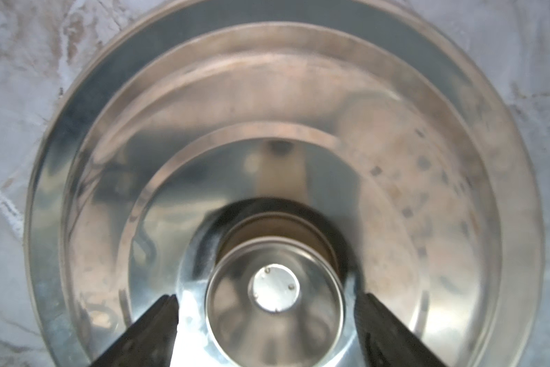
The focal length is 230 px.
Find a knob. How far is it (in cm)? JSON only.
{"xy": [276, 309], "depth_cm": 10.6}
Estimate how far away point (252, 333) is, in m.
0.102
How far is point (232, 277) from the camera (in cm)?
9.8
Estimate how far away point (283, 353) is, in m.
0.101
